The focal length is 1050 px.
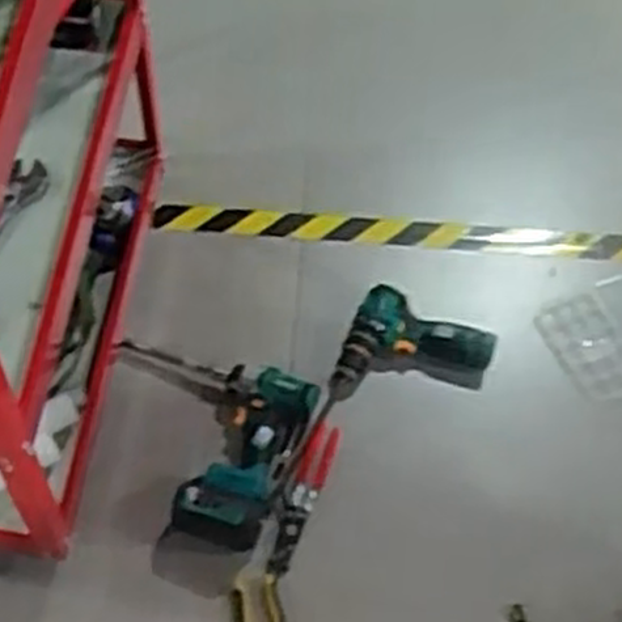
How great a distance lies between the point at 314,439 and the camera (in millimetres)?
1444

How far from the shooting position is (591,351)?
4.865 ft

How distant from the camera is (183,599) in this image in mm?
1346

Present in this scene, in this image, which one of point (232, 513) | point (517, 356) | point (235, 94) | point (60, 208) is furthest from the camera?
point (235, 94)

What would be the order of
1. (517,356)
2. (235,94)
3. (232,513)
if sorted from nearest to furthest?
1. (232,513)
2. (517,356)
3. (235,94)

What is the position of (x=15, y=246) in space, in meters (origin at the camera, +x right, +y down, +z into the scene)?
(-0.321, -0.070, 1.118)

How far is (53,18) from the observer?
3.973 feet

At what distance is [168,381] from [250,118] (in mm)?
484

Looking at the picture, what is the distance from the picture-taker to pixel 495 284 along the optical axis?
60.09 inches

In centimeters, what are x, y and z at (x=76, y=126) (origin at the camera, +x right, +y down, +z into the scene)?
(-26.6, -20.9, 117.3)

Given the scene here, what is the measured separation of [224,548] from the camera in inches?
53.77

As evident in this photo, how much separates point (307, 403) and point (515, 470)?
296mm

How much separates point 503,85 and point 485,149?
101 mm

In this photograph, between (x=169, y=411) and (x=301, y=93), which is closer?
(x=169, y=411)

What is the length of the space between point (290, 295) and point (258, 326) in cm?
6.5

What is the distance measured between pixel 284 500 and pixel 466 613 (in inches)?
10.75

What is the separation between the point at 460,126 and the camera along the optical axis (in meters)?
1.627

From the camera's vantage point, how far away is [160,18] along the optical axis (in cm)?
154.8

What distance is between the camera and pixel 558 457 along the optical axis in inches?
56.43

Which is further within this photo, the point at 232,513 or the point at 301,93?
the point at 301,93

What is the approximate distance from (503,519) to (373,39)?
0.713 metres

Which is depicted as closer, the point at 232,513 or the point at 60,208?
the point at 60,208

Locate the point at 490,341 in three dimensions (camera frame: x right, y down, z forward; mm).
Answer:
(249, 42, 1481)
